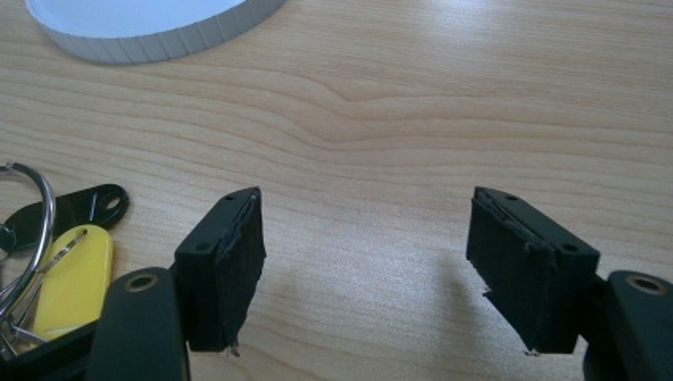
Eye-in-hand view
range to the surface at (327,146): 14.7cm
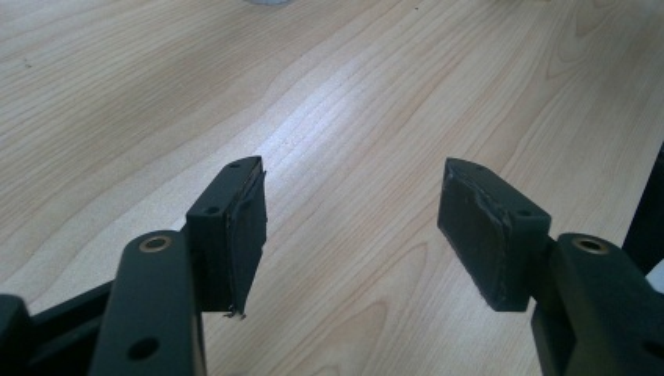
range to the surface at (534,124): 23.7cm
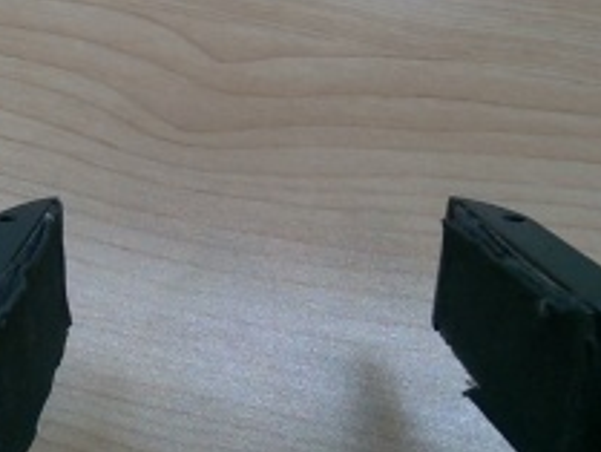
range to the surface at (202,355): 12.7cm
